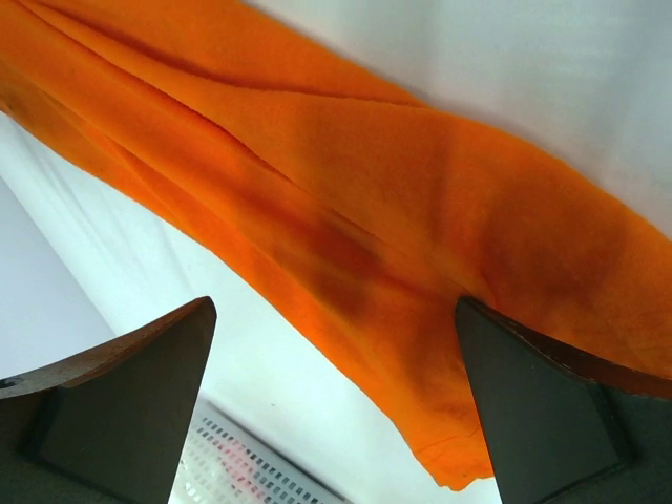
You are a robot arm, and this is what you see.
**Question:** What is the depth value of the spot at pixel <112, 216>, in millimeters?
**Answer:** approximately 329 millimeters

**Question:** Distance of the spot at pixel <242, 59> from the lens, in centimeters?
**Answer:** approximately 14.4 centimeters

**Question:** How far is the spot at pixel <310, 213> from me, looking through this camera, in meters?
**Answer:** approximately 0.163 meters

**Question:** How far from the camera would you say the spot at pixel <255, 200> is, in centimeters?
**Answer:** approximately 17.5 centimeters

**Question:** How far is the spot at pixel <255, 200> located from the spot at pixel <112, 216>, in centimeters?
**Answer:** approximately 21.3 centimeters

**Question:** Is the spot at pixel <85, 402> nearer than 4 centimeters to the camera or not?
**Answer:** no

